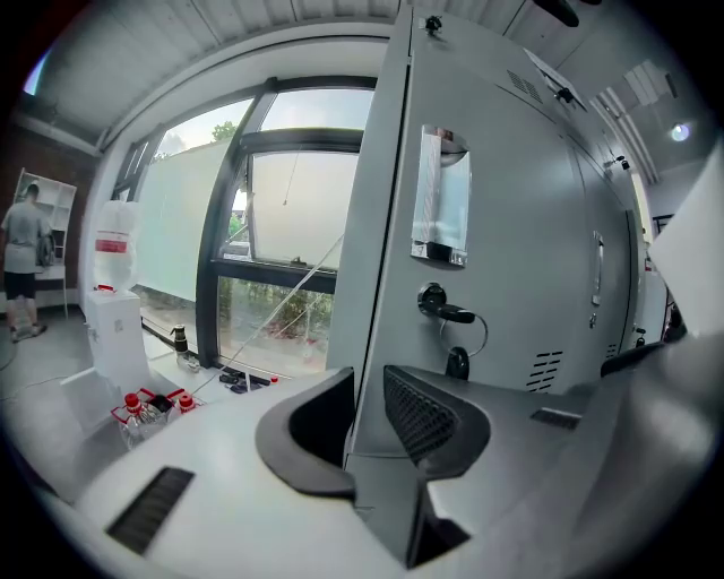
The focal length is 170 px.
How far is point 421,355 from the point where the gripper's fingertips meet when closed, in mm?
36

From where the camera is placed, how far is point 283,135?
0.77m

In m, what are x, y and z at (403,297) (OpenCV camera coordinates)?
(0.027, 0.008, 0.119)

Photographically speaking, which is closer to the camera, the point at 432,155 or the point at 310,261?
the point at 432,155

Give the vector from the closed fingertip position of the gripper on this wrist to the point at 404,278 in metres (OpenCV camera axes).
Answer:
(0.020, -0.059, 0.009)

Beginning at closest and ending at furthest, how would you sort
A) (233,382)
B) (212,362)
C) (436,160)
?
(436,160), (233,382), (212,362)

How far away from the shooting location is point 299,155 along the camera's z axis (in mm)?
859

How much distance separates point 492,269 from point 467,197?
0.06 m

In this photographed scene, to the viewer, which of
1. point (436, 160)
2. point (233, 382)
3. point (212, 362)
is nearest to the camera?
point (436, 160)

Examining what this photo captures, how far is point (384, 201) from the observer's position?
4.73 inches

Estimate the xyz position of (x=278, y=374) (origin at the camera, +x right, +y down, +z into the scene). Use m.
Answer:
(-0.534, 0.553, 0.926)

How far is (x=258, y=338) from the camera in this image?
120.4 cm

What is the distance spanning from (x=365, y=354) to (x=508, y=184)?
7.83 inches

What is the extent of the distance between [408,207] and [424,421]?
0.431 feet

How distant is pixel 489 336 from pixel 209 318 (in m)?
1.42

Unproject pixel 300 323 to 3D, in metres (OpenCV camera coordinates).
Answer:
(-0.467, 0.274, 1.176)

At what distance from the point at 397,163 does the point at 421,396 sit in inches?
6.33

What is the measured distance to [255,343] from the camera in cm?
120.1

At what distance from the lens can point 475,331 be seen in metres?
0.12

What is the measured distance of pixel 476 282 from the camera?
0.12 meters

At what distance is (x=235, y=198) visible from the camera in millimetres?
907

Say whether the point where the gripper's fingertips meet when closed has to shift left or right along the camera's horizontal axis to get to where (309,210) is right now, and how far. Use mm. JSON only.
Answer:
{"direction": "left", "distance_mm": 358}

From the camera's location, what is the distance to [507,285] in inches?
4.76

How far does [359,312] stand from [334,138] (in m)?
1.11

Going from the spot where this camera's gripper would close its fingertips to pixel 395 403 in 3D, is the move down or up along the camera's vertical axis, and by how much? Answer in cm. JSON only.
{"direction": "down", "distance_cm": 1.9}

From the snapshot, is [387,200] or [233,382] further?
[233,382]

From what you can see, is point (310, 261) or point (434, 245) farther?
point (310, 261)
